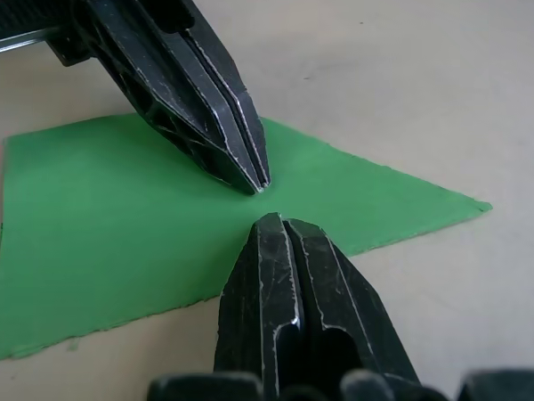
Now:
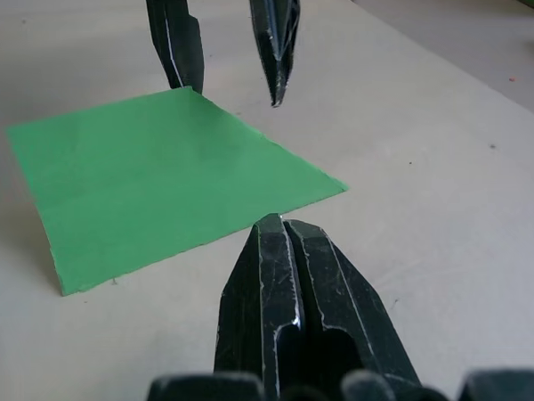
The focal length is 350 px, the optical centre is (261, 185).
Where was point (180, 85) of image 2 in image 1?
moved
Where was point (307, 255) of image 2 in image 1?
on the gripper
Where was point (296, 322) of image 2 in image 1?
on the gripper
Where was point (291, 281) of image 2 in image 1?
on the gripper
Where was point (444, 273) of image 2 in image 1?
out of view
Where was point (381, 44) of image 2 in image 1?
[533, 4]
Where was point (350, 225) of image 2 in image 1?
[492, 299]
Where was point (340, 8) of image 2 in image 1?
out of view
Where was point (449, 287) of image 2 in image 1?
out of view
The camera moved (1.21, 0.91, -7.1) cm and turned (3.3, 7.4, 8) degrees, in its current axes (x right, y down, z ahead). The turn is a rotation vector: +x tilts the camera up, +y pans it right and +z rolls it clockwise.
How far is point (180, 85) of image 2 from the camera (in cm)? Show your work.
Same point in image 1: it moved, so can't triangulate
Depth by eye ≈ 16.6 cm
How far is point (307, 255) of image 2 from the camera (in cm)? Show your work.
Same point in image 1: it moves with the camera, so can't triangulate
Depth by eye ≈ 7.2 cm
